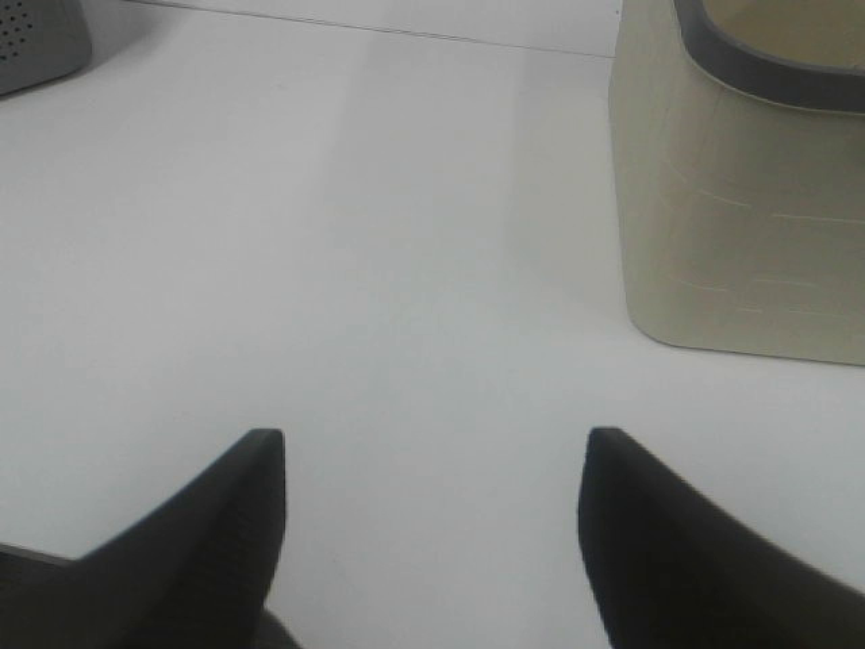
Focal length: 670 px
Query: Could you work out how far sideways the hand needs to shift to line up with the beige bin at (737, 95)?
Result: right 13.8 cm
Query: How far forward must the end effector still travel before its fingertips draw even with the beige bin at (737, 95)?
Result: 20.7 cm
